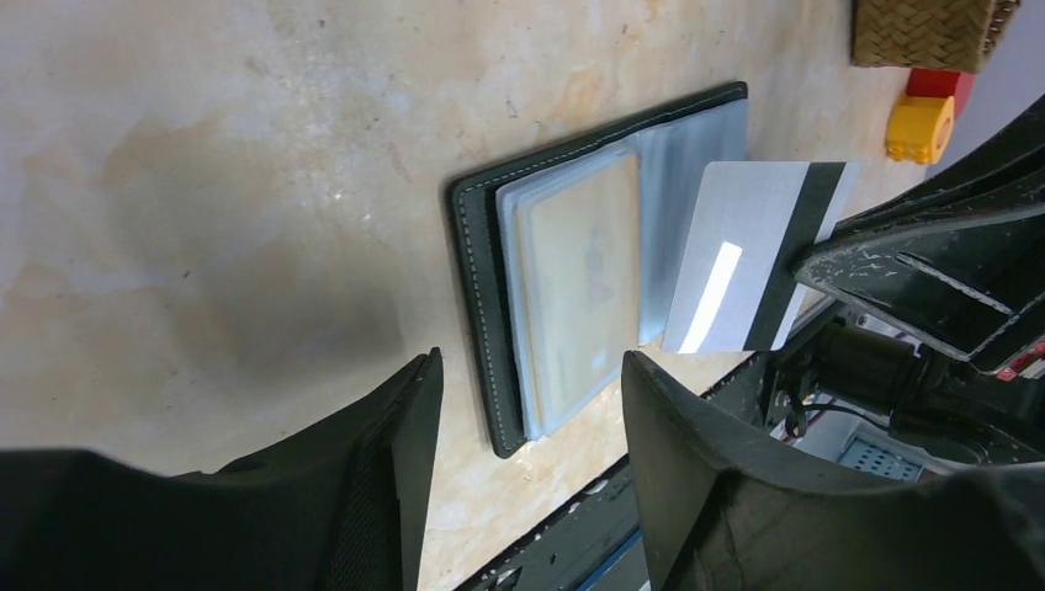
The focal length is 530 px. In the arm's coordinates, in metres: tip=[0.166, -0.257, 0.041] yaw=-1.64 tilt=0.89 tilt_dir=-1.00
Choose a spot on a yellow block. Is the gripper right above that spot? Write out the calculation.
Yellow block: pixel (923, 116)
Going straight down, the gripper lands at: (479, 338)
Gap right in the picture ≈ 0.408 m
Gap up in the picture ≈ 0.051 m
Picture right, in the arm's axes = (cos(yaw), sin(yaw)) = (cos(-1.64), sin(-1.64)) = (-0.069, -0.998)
Picture up, in the arm's axes = (-sin(yaw), cos(yaw)) = (0.998, -0.069)
Move = gap right * picture right + gap up * picture up = 0.408 * (-0.069, -0.998) + 0.051 * (0.998, -0.069) = (0.023, -0.411) m
Target = tip + move = (0.166, -0.257) + (0.023, -0.411) = (0.189, -0.668) m
Distance to move = sqrt(0.023^2 + (-0.411)^2) = 0.412 m
Lined up (within 0.02 m)? 0.412 >= 0.02, so no
